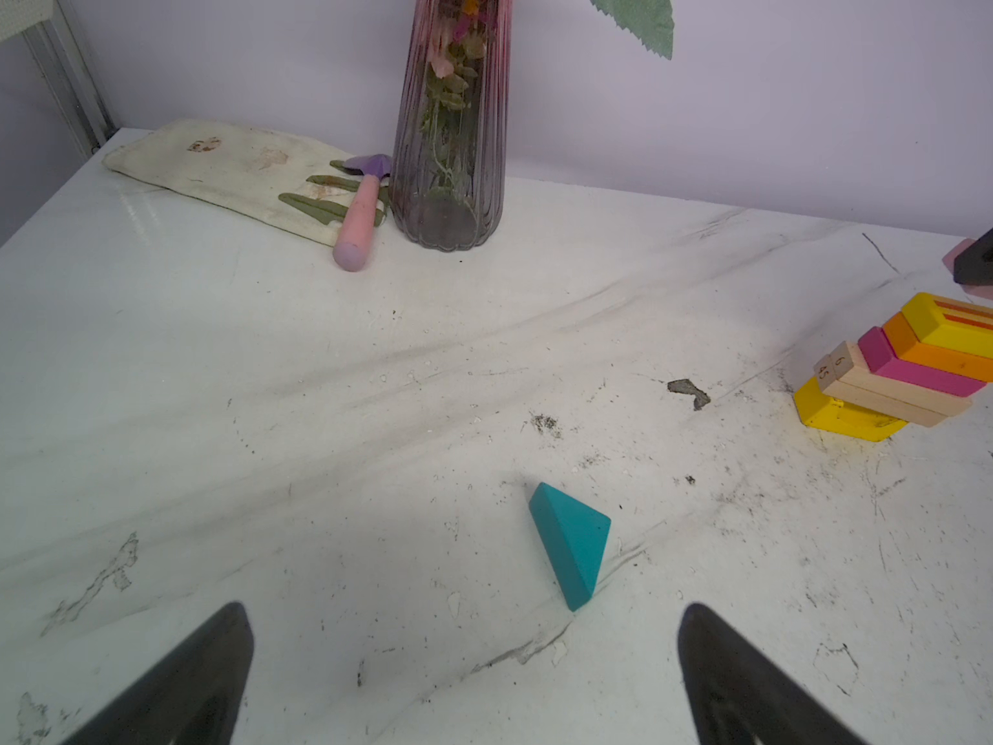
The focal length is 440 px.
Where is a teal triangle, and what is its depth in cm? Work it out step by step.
Position in the image: (572, 544)
Opposite edges: (546, 552), (610, 527)
Apparent size = sqrt((610 - 546)^2 + (552 - 527)^2) = 69 px
Physical size ≈ 3.7 cm
Distance from the camera = focal length * physical size / apparent size = 440 * 3.7 / 69 = 23.6 cm
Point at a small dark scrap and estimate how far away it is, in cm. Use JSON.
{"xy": [690, 389], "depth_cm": 33.1}
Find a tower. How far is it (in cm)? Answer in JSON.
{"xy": [908, 366], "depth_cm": 26.9}
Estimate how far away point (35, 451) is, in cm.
24.2
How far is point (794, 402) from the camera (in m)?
0.338
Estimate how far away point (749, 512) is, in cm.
27.6
